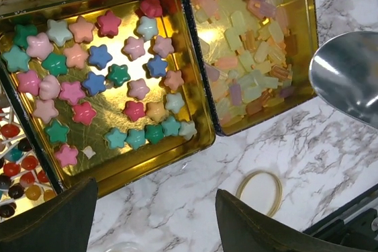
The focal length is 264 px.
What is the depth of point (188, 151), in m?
0.30
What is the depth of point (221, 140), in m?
0.36
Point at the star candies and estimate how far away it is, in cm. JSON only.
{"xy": [102, 84], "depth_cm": 26.9}
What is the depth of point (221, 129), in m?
0.30
